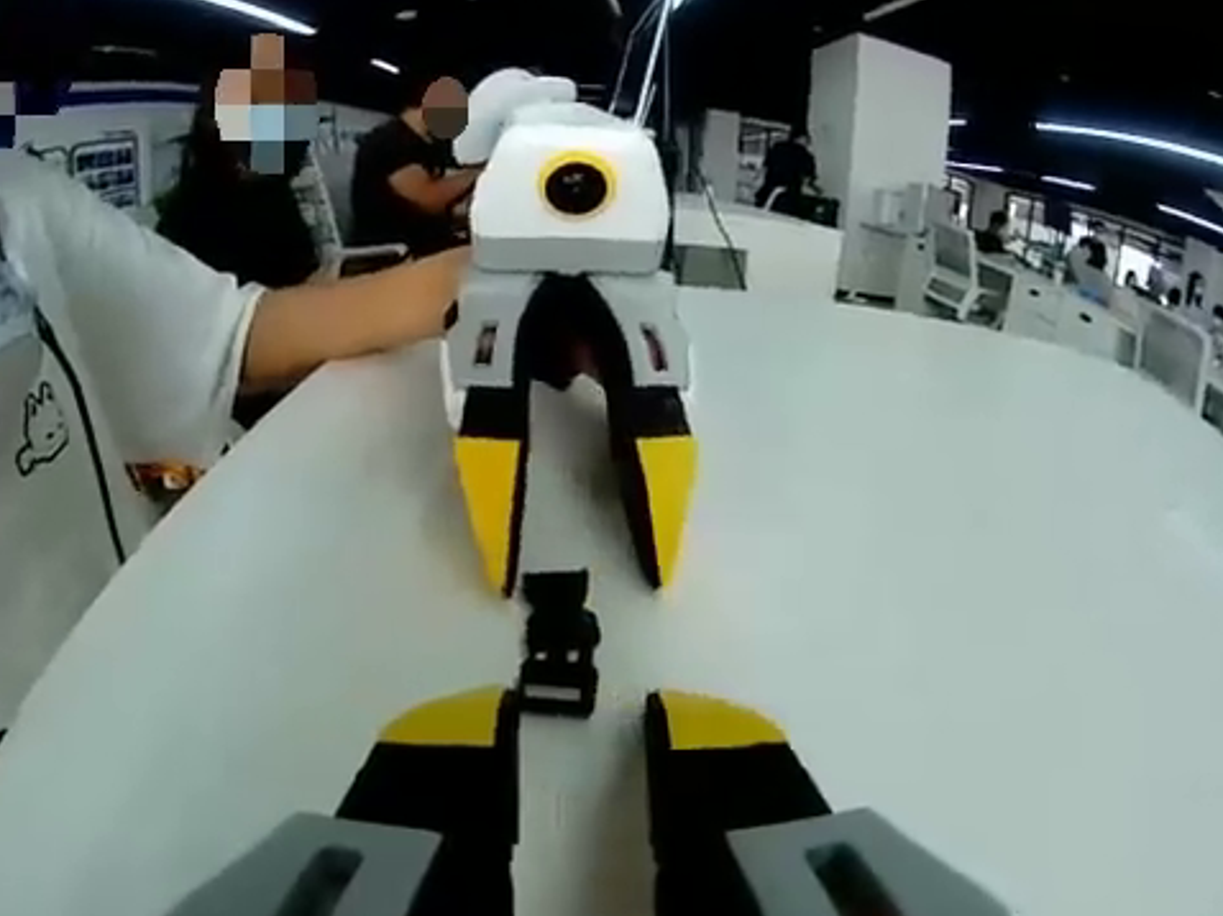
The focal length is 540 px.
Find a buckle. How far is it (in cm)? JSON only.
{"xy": [559, 648], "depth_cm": 15.3}
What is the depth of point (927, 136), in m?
3.369
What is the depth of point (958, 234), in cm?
256.3
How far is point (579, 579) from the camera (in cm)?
18.4
